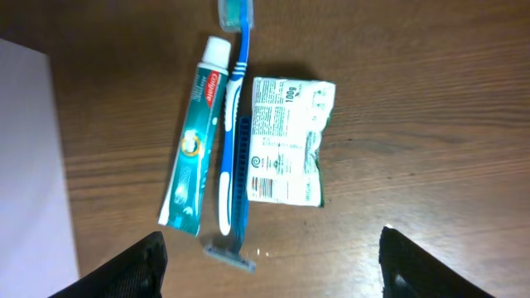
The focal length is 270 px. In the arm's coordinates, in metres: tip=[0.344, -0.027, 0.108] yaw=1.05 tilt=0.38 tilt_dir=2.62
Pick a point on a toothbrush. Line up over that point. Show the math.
Toothbrush: pixel (233, 15)
Going straight down, the gripper lands at: (262, 193)
Gap right in the image ≈ -0.022 m
Gap up in the image ≈ 0.125 m
Image right, in the arm's axes = (cos(yaw), sin(yaw)) = (cos(1.05), sin(1.05)) = (0.498, 0.867)
Image up, in the arm's axes = (-sin(yaw), cos(yaw)) = (-0.867, 0.498)
Move = gap right × image right + gap up × image up = -0.022 × (0.498, 0.867) + 0.125 × (-0.867, 0.498) = (-0.119, 0.043) m
New position = tip + move = (0.344, -0.027) + (-0.119, 0.043) = (0.225, 0.016) m
Distance to move = √((-0.119)² + 0.043²) = 0.127 m
Lined up to begin with (within 0.02 m)? 0.127 ≥ 0.02, so no
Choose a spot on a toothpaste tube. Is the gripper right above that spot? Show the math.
Toothpaste tube: pixel (183, 201)
Going straight down, the gripper lands at: (262, 193)
Gap right in the image ≈ -0.060 m
Gap up in the image ≈ -0.012 m
Image right, in the arm's axes = (cos(yaw), sin(yaw)) = (cos(1.05), sin(1.05)) = (0.498, 0.867)
Image up, in the arm's axes = (-sin(yaw), cos(yaw)) = (-0.867, 0.498)
Move = gap right × image right + gap up × image up = -0.060 × (0.498, 0.867) + (-0.012) × (-0.867, 0.498) = (-0.019, -0.058) m
New position = tip + move = (0.344, -0.027) + (-0.019, -0.058) = (0.325, -0.085) m
Distance to move = √((-0.019)² + (-0.058)²) = 0.061 m
Lined up (within 0.02 m)? 0.061 ≥ 0.02, so no
